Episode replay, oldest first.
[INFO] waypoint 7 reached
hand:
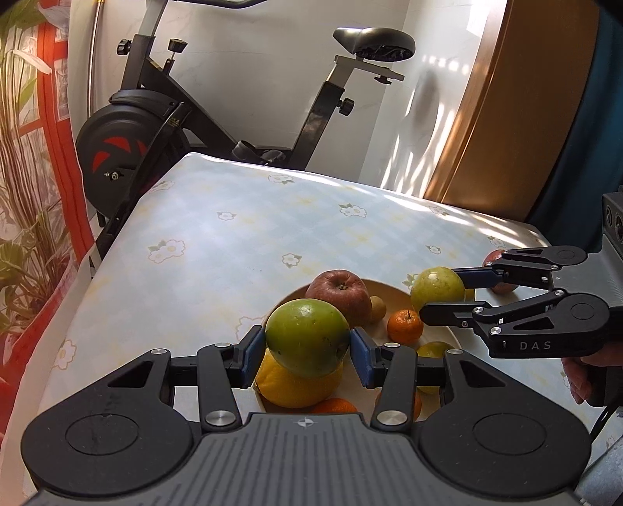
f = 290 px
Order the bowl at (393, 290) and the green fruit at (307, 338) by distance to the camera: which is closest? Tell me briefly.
The green fruit, I think.
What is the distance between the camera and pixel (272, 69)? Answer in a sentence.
It's roughly 875 mm from the lens.
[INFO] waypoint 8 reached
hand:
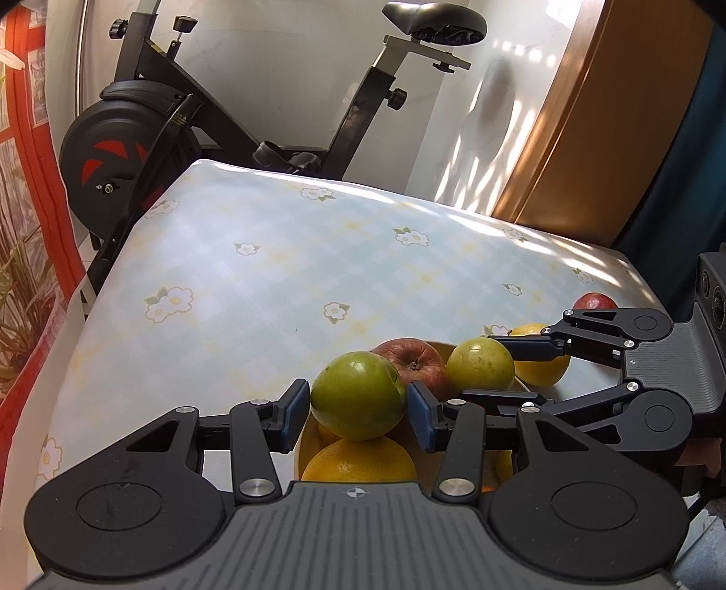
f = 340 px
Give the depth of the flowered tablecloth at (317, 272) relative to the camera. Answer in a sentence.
That's 321 mm.
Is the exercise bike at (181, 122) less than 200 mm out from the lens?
No
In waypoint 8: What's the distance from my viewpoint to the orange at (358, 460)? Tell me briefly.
Approximately 152 mm.
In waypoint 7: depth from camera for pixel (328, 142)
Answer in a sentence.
That's 1096 mm.
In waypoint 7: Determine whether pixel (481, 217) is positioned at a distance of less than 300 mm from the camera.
No
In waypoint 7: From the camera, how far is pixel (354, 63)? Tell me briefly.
About 649 mm from the camera.
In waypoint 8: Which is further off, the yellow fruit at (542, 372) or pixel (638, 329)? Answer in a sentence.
The yellow fruit at (542, 372) is more distant.
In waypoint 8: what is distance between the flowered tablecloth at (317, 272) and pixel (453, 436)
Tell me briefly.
About 257 mm.
